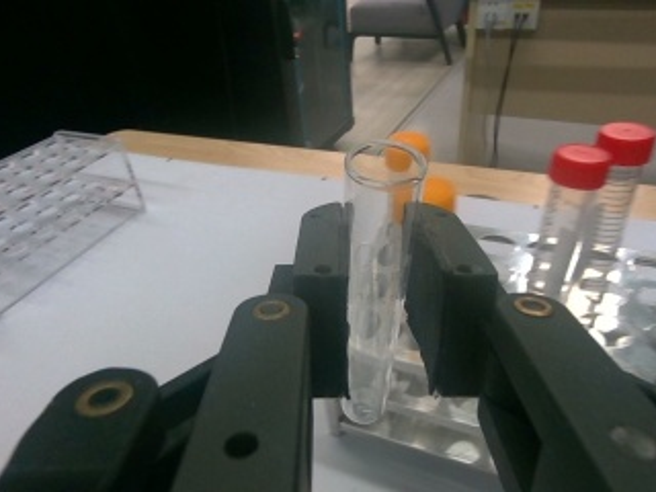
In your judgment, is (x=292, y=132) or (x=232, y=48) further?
(x=292, y=132)

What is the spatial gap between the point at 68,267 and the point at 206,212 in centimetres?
12.1

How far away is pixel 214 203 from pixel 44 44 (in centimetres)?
83.9

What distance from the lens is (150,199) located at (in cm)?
45.1

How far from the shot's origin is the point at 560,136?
2026mm

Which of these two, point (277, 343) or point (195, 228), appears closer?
point (277, 343)

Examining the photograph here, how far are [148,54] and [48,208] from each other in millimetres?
1003

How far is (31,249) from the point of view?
0.343m

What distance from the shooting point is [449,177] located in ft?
1.546

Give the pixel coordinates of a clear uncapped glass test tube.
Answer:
(372, 185)

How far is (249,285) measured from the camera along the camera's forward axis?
1.081 ft

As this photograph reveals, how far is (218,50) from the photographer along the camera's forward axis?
4.466ft

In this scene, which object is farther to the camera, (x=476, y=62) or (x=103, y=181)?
(x=476, y=62)

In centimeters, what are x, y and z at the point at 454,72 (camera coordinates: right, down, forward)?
(85.6, -117.4, 298.2)

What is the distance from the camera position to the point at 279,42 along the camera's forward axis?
56.18 inches

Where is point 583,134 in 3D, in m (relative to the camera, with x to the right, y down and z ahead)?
(1.179, -0.516, 2.004)

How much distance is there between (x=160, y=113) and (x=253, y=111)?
1.021 feet

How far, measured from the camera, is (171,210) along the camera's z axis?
429mm
